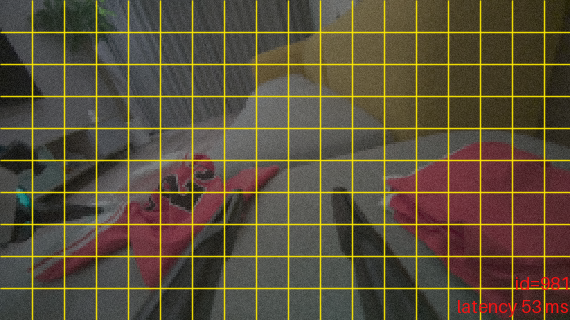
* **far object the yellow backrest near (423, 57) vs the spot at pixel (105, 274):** yellow backrest near (423, 57)
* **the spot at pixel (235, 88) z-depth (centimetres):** 341
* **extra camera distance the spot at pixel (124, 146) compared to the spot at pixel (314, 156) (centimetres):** 203
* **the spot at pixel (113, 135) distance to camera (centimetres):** 245
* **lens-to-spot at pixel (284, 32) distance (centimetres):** 308
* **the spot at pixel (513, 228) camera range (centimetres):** 14
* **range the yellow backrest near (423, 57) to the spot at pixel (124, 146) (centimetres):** 307
